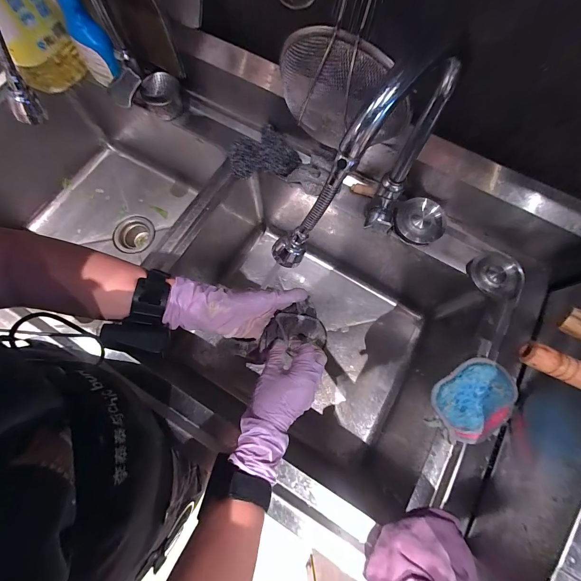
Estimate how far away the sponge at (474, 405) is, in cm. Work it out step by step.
Opposite edges: (443, 426), (510, 375)
True span ≈ 12.5 cm
Apparent span = √((510 - 443)² + (426 - 375)²) = 84 px
Focal length ≈ 290 px
Distance from the camera = focal length · true span / apparent span = 290 · 12.5 / 84 = 43.2 cm
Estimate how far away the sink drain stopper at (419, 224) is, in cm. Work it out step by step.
Opposite edges: (393, 221), (446, 221)
True span ≈ 9.4 cm
Apparent span = 446 - 393 = 53 px
Distance from the camera = focal length · true span / apparent span = 290 · 9.4 / 53 = 51.4 cm
